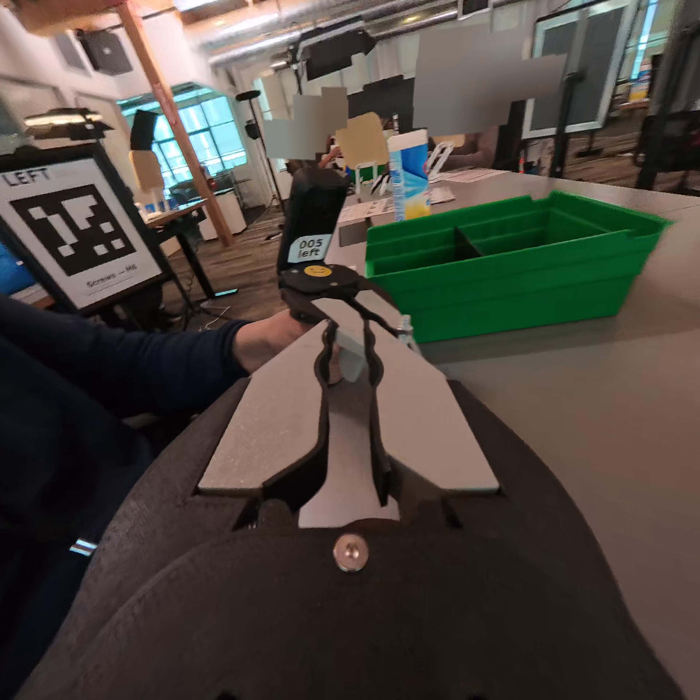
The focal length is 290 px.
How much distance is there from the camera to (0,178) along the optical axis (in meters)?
0.541

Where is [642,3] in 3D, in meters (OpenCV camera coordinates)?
(0.793, -0.941, 0.797)

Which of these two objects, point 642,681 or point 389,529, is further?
point 389,529

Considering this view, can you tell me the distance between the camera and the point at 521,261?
11.30 inches

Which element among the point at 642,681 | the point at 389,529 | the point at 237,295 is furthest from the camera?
the point at 237,295

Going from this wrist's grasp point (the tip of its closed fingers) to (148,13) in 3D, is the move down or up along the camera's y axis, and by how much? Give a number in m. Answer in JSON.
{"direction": "up", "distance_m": 4.488}

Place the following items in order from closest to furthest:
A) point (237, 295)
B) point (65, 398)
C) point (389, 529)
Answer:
point (389, 529)
point (65, 398)
point (237, 295)

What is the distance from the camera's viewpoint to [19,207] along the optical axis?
0.565 meters

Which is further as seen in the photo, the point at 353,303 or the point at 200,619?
the point at 353,303

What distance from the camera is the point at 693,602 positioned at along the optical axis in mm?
146

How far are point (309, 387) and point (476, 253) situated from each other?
35.1cm

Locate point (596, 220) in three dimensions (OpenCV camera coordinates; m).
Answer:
(0.298, -0.156, 0.354)

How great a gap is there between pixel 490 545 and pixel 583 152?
6.717 meters

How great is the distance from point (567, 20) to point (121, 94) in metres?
6.519

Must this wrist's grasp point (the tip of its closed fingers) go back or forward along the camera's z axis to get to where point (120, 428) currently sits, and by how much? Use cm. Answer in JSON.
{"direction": "forward", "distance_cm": 17.2}

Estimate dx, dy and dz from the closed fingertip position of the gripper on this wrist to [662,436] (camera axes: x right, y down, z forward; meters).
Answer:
(0.229, 0.077, 0.062)

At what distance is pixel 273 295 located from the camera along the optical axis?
2.733 metres

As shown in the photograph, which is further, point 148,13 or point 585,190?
point 148,13

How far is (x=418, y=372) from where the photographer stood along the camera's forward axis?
9.8 centimetres

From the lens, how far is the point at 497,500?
0.062 metres

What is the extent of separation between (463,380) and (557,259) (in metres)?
0.147

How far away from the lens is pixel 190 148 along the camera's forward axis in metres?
4.271

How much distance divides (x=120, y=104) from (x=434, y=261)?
7141mm

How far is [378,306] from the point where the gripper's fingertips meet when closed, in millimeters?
100

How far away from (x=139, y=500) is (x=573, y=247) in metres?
0.358

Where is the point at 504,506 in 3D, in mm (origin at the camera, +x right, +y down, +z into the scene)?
(32, 32, 61)

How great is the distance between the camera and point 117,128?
476.3 centimetres
